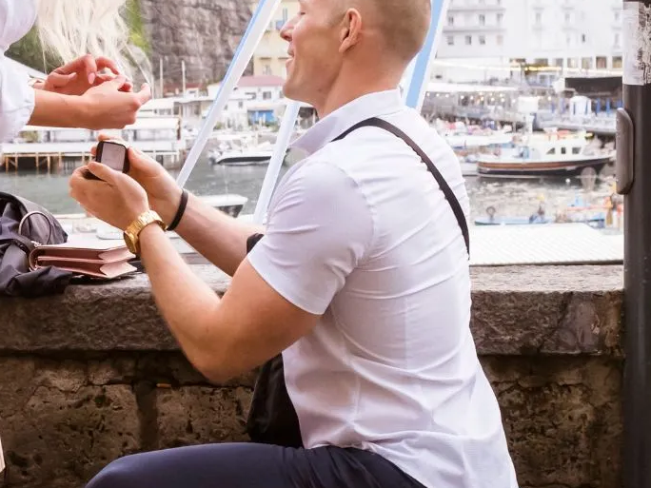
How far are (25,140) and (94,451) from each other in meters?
1.11

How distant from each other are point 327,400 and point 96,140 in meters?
0.49

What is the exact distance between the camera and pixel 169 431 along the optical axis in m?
2.57

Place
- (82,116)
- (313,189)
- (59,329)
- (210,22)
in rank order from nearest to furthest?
1. (313,189)
2. (82,116)
3. (59,329)
4. (210,22)

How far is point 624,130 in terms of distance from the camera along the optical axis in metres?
2.40

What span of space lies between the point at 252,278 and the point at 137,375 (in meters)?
0.93

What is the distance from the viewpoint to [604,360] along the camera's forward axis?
257 centimetres

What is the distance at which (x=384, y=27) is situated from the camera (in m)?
1.82

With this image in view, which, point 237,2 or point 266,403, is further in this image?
point 237,2

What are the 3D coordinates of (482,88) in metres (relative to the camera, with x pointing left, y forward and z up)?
(-0.63, 6.02, 0.63)

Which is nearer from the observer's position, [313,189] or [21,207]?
[313,189]

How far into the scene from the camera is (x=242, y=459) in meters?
1.73

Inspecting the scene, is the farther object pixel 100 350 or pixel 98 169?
pixel 100 350

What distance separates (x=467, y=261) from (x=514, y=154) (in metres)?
3.86

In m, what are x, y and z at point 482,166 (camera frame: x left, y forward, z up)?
(-0.57, 5.42, 0.28)

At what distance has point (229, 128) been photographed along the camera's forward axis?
5311 mm

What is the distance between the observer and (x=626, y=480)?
2.48m

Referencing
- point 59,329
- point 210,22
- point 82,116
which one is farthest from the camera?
point 210,22

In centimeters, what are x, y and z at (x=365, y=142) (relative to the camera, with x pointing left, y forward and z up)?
(-5, 173, 12)

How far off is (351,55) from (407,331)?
362 millimetres

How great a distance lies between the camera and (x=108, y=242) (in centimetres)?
263

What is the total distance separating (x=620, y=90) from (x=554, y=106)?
2925mm

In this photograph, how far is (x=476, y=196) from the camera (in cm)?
481
